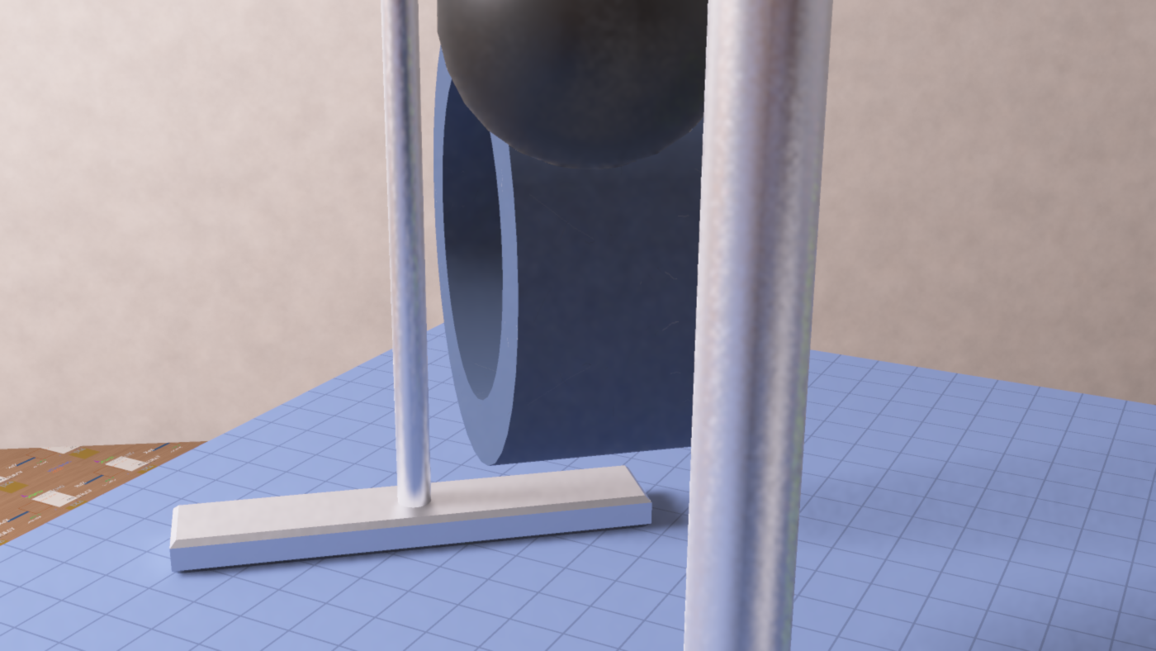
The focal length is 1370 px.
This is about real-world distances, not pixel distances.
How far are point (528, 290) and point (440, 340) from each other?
16.10 inches

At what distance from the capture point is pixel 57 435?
8.484 ft

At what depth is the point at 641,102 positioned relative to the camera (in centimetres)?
17.7

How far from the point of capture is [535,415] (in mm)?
279

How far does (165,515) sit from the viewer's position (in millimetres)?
481

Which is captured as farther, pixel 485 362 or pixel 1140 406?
pixel 1140 406

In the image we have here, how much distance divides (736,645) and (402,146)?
0.306m

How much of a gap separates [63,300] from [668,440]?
2.409 metres

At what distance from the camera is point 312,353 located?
8.524 ft

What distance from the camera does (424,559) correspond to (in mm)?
452

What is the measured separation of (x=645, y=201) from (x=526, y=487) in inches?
9.04

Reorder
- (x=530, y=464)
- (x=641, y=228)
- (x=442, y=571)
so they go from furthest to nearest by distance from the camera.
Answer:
(x=530, y=464), (x=442, y=571), (x=641, y=228)

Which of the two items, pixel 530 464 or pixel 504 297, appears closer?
pixel 504 297

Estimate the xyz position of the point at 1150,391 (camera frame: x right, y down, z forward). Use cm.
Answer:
(119.2, 13.7, 284.9)

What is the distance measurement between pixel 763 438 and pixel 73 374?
2.606 meters

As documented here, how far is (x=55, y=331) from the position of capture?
2.524 meters

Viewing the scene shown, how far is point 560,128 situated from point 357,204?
7.822 ft

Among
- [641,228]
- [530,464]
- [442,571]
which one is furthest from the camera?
[530,464]

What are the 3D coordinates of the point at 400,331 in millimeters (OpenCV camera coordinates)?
(-57, 2, 443)

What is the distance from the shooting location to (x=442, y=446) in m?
0.542

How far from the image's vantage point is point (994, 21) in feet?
8.414

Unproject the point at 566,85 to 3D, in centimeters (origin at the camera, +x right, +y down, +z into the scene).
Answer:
(-0.1, -3.1, 17.5)

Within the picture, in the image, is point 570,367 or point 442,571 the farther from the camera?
point 442,571
